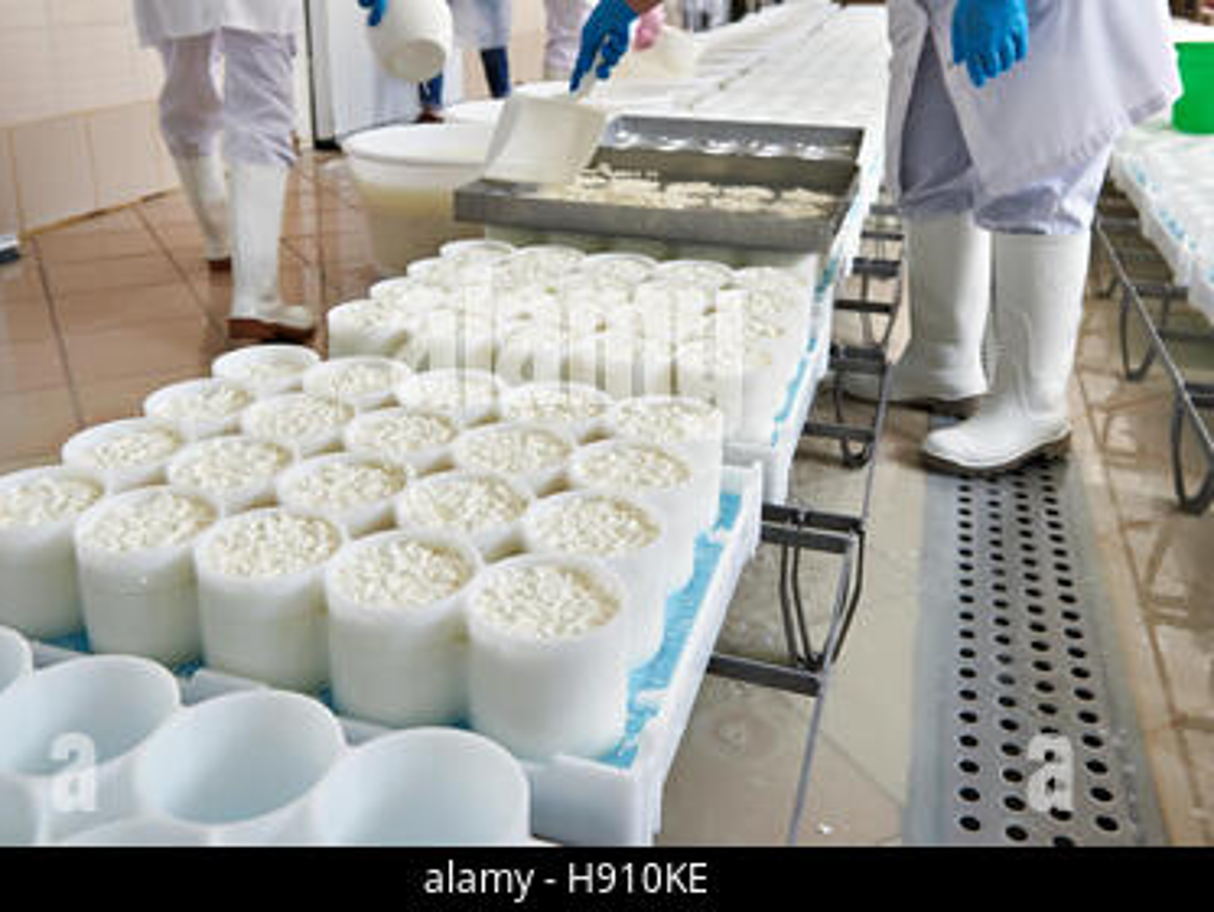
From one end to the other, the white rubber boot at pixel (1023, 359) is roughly 0.37 meters.
